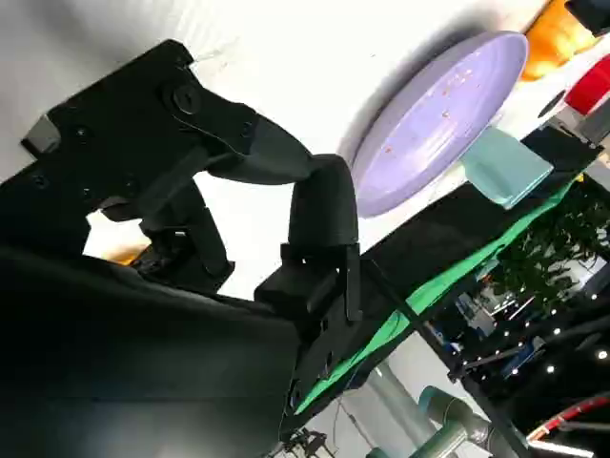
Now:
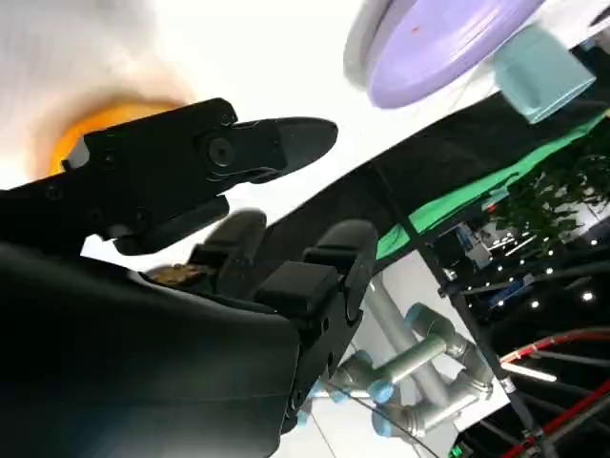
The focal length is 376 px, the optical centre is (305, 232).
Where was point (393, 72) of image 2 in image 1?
[372, 185]
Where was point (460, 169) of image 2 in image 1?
[448, 248]
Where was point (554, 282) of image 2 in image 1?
[564, 343]
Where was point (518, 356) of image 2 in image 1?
[547, 430]
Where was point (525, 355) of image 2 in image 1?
[554, 428]
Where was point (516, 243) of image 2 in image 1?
[517, 306]
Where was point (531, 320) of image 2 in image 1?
[550, 387]
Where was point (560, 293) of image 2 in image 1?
[574, 354]
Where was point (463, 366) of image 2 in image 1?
[490, 454]
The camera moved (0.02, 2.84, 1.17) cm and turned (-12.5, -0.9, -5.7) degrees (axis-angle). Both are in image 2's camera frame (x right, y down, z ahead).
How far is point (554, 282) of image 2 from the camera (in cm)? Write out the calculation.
In image 1: (564, 343)
Lens distortion: small
Corrected for the turn = (564, 343) rotated by (12.5, 0.9, 5.7) degrees = (553, 283)
Shift in x = 553 − 554 = -1 px, too small to triangulate
Depth ≈ 475.0 cm
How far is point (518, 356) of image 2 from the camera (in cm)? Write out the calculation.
In image 1: (547, 430)
Lens distortion: small
Corrected for the turn = (547, 430) rotated by (12.5, 0.9, 5.7) degrees = (518, 357)
Shift in y = 357 − 356 = 1 px, too small to triangulate
Depth ≈ 460.5 cm
